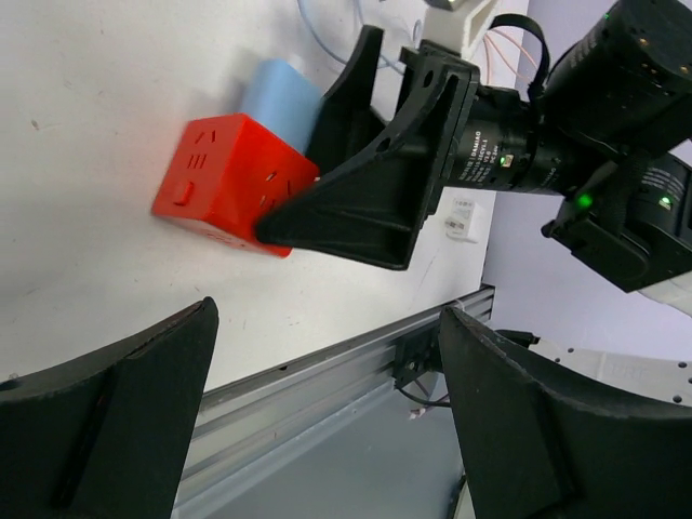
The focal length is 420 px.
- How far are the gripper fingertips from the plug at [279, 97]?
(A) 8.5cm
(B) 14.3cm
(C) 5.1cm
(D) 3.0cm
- B
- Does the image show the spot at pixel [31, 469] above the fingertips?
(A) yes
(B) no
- B
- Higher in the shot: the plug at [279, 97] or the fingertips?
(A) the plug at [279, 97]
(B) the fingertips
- A
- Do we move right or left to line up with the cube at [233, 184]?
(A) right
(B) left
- B
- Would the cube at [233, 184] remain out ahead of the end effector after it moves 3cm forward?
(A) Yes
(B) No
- A
